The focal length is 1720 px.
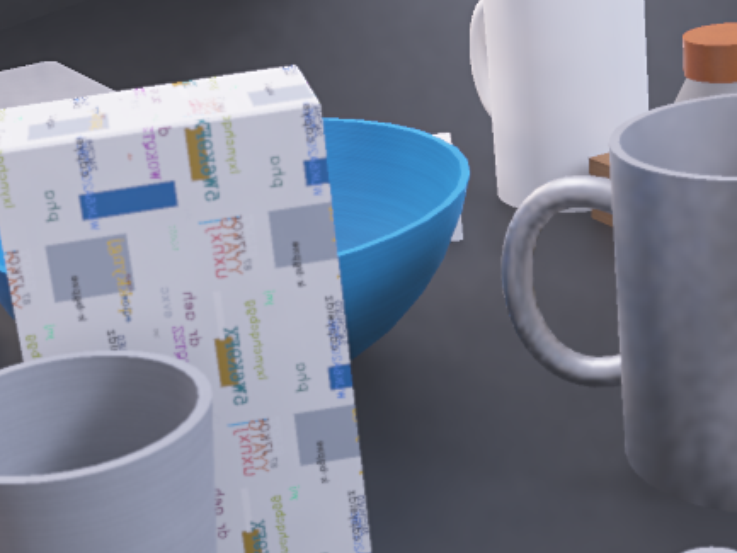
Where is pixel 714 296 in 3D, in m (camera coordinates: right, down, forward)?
(0.097, 0.006, 0.495)

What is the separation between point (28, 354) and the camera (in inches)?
16.69

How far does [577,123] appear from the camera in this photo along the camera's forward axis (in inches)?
29.97

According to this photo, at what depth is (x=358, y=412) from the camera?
60.5 cm

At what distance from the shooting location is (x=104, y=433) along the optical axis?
42.2cm

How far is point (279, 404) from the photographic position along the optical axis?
0.44 metres

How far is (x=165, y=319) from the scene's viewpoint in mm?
427

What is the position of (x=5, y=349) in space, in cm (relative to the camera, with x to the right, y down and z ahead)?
(-14.7, 3.0, 69.1)

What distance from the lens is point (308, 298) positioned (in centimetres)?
43.2

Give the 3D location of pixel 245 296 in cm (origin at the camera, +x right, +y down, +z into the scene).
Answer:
(-3.1, 0.5, 42.9)

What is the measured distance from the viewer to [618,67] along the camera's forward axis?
2.487 feet

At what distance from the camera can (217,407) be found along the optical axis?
43.8 centimetres
